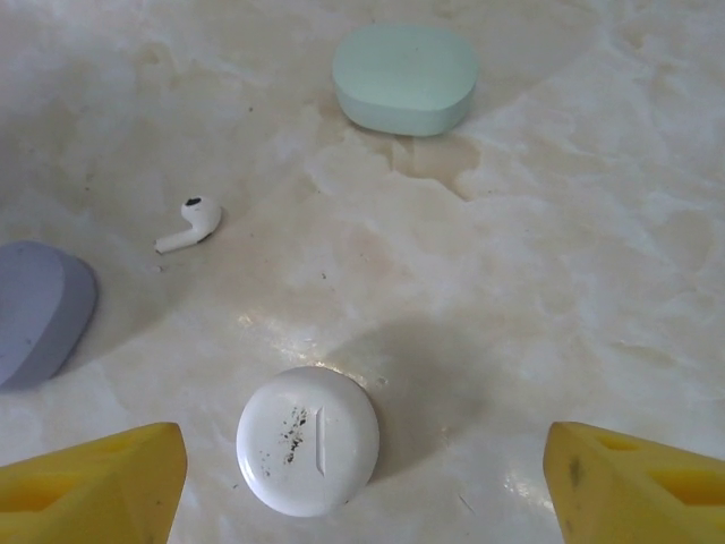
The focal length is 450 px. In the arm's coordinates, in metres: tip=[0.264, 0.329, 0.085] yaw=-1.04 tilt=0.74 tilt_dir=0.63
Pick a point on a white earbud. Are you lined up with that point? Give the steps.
White earbud: at (202, 218)
Going straight down, the gripper lands at: (380, 430)
Error right in the picture ≈ -0.073 m
Error up in the picture ≈ 0.083 m
Picture right, in the arm's axes = (cos(yaw), sin(yaw)) = (cos(-1.04), sin(-1.04)) = (0.506, -0.862)
Picture up, in the arm's axes = (-sin(yaw), cos(yaw)) = (0.862, 0.506)
Move = error right × picture right + error up × picture up = -0.073 × (0.506, -0.862) + 0.083 × (0.862, 0.506) = (0.035, 0.105) m
Goal = tip + move = (0.264, 0.329) + (0.035, 0.105) = (0.299, 0.434) m
Length of the move = √(0.035² + 0.105²) = 0.111 m
Lined up (within 0.02 m)? 0.111 ≥ 0.02, so no
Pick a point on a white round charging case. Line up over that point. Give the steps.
White round charging case: at (308, 441)
Going straight down, the gripper lands at: (380, 430)
Error right in the picture ≈ -0.024 m
Error up in the picture ≈ -0.003 m
Picture right, in the arm's axes = (cos(yaw), sin(yaw)) = (cos(-1.04), sin(-1.04)) = (0.506, -0.862)
Picture up, in the arm's axes = (-sin(yaw), cos(yaw)) = (0.862, 0.506)
Move = error right × picture right + error up × picture up = -0.024 × (0.506, -0.862) + (-0.003) × (0.862, 0.506) = (-0.015, 0.019) m
Goal = tip + move = (0.264, 0.329) + (-0.015, 0.019) = (0.249, 0.348) m
Length of the move = √((-0.015)² + 0.019²) = 0.024 m
Lined up already (within 0.02 m)? 0.024 ≥ 0.02, so no
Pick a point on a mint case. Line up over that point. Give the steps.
Mint case: at (404, 79)
Going straight down, the gripper lands at: (380, 430)
Error right in the picture ≈ 0.012 m
Error up in the picture ≈ 0.132 m
Picture right, in the arm's axes = (cos(yaw), sin(yaw)) = (cos(-1.04), sin(-1.04)) = (0.506, -0.862)
Picture up, in the arm's axes = (-sin(yaw), cos(yaw)) = (0.862, 0.506)
Move = error right × picture right + error up × picture up = 0.012 × (0.506, -0.862) + 0.132 × (0.862, 0.506) = (0.120, 0.056) m
Goal = tip + move = (0.264, 0.329) + (0.120, 0.056) = (0.384, 0.385) m
Length of the move = √(0.120² + 0.056²) = 0.132 m
Lined up already (within 0.02 m)? 0.132 ≥ 0.02, so no
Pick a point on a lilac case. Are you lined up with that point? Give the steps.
Lilac case: at (40, 308)
Going straight down, the gripper lands at: (380, 430)
Error right in the picture ≈ -0.122 m
Error up in the picture ≈ 0.043 m
Picture right, in the arm's axes = (cos(yaw), sin(yaw)) = (cos(-1.04), sin(-1.04)) = (0.506, -0.862)
Picture up, in the arm's axes = (-sin(yaw), cos(yaw)) = (0.862, 0.506)
Move = error right × picture right + error up × picture up = -0.122 × (0.506, -0.862) + 0.043 × (0.862, 0.506) = (-0.025, 0.127) m
Goal = tip + move = (0.264, 0.329) + (-0.025, 0.127) = (0.239, 0.456) m
Length of the move = √((-0.025)² + 0.127²) = 0.129 m
Lined up (within 0.02 m)? 0.129 ≥ 0.02, so no
